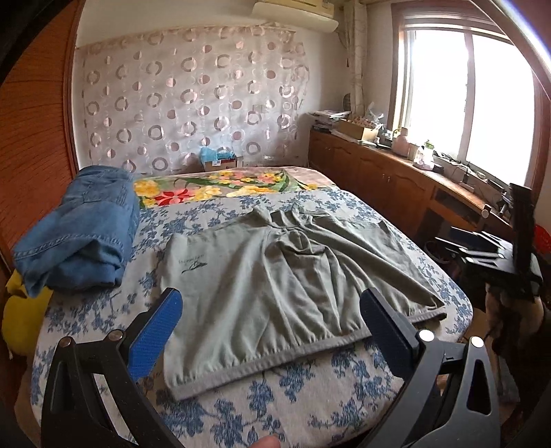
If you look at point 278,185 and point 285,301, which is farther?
point 278,185

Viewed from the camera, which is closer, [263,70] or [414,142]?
[414,142]

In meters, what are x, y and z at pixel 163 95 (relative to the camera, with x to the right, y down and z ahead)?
(-0.918, -1.168, 1.389)

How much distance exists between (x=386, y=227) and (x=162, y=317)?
41.2 centimetres

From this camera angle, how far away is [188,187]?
1.082m

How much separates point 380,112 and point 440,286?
1.886m

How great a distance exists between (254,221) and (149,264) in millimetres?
195

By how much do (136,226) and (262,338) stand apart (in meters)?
0.293

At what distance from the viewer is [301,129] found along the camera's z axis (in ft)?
6.505

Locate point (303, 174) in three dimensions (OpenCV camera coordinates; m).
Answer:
(0.226, -0.387, 1.389)

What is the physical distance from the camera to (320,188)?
1.216m

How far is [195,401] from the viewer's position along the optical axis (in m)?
0.136

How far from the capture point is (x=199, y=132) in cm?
170.9

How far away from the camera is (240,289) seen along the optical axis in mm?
245

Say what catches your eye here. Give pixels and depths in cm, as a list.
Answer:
- grey-green shorts (275,272): 27.5 cm
- small dark logo (194,264): 28.5 cm
- blue-flowered sheet (310,399): 14.6 cm

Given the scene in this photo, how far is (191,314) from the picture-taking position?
218 millimetres

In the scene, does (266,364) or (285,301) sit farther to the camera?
(285,301)

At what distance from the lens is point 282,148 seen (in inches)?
79.61
